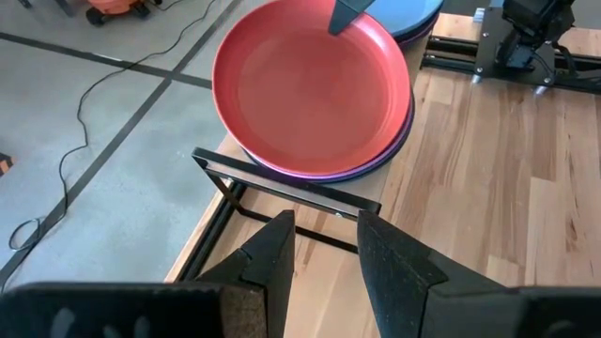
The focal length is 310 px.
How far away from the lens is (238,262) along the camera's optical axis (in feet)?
0.219

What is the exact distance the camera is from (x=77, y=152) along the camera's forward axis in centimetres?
176.8

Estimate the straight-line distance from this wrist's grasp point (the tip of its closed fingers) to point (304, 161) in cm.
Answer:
20.0

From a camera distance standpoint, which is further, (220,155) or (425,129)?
(425,129)

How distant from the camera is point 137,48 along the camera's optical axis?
7.435ft

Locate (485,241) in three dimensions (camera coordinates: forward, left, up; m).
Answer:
(0.415, -0.251, -0.097)

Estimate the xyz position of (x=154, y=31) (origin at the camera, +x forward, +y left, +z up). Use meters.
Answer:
(2.365, 1.161, 1.099)

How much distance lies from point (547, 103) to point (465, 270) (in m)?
0.623

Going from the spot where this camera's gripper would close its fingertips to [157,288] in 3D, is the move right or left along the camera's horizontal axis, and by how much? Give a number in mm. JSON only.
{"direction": "left", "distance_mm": 27}

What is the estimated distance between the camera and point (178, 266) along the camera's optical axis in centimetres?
43.2

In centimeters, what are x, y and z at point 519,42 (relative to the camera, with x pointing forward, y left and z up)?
(50.7, -36.6, 21.7)

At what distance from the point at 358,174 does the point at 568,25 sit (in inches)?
18.36

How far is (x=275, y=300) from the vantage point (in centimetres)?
6.6

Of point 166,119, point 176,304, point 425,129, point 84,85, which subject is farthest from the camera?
point 84,85

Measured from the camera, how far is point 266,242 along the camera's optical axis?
7.7 cm

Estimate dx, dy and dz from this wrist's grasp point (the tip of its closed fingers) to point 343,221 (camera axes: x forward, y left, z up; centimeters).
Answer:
(34.5, -5.1, -5.5)

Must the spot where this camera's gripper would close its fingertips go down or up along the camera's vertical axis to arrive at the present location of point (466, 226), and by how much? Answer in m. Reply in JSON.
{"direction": "down", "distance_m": 0.059}

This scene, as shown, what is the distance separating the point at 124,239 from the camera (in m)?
1.429

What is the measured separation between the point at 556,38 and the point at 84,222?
73.97 inches

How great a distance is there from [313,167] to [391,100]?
115 millimetres

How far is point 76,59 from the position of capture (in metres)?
2.282

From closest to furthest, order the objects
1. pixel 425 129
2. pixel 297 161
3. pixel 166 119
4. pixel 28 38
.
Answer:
pixel 297 161
pixel 425 129
pixel 166 119
pixel 28 38

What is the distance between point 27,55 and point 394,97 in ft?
10.447

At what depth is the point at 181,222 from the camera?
1.445 metres

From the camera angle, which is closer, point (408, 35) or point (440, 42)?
point (408, 35)

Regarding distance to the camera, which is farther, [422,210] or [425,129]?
[425,129]

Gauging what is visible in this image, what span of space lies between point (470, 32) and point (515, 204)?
397 millimetres
